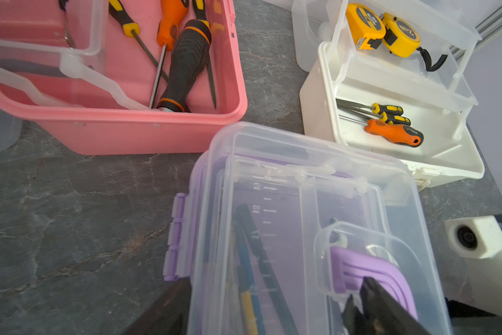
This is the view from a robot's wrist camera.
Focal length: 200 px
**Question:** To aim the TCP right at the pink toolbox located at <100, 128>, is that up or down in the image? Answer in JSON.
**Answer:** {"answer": "up"}

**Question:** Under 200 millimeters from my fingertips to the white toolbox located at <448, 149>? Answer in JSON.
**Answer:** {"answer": false}

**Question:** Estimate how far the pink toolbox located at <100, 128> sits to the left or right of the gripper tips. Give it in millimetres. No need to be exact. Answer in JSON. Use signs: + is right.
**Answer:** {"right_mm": -123}

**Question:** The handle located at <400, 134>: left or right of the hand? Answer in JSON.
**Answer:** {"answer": "right"}

